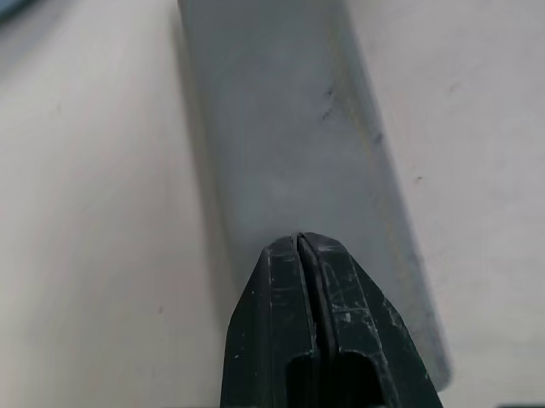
how far the point at <192, 14> from the point at <308, 101>
[mm]
55 mm
Q: distance between the point at <353, 192> and the point at <211, 225> (mm)?
55 mm
What distance separates the point at <141, 177> from the camera (mm)?
154 mm
In this picture, how far from the camera is the point at <227, 221> (mm)?
128 mm
Check whether the distance from the camera to the point at <308, 101> is below 200 mm. (Y/N)
Y
closer one? the point at <211, 225> / the point at <339, 99>
the point at <339, 99>
Not the pixel distance, the real one: how far is the point at <141, 177> from the point at <227, 221> (mm)?
48 mm
From the camera, how far is the point at <192, 14> (mm)?
135 mm
